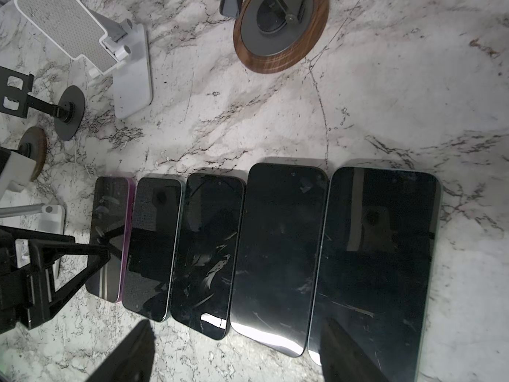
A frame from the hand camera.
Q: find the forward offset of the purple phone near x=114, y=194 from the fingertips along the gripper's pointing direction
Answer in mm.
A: approx. 225mm
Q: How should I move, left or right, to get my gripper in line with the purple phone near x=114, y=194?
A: left
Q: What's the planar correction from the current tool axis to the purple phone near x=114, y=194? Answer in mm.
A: 153mm left / 57mm down
